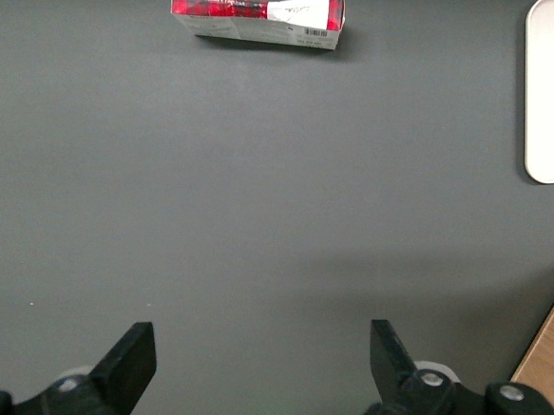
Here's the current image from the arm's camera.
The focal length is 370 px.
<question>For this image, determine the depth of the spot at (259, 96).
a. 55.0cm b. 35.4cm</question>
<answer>a. 55.0cm</answer>
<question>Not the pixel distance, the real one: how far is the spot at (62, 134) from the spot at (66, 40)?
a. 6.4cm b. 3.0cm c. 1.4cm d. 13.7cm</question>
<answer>d. 13.7cm</answer>
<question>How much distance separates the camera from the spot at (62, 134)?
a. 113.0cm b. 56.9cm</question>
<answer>b. 56.9cm</answer>
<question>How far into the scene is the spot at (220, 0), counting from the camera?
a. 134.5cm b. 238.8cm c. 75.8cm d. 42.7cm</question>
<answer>d. 42.7cm</answer>
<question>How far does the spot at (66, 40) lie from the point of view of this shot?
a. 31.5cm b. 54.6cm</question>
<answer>b. 54.6cm</answer>
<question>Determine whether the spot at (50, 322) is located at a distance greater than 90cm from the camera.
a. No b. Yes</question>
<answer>a. No</answer>
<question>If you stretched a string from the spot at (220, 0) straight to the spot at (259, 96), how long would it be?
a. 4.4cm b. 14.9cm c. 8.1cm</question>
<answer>b. 14.9cm</answer>
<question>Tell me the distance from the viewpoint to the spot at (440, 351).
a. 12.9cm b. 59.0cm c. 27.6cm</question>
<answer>b. 59.0cm</answer>
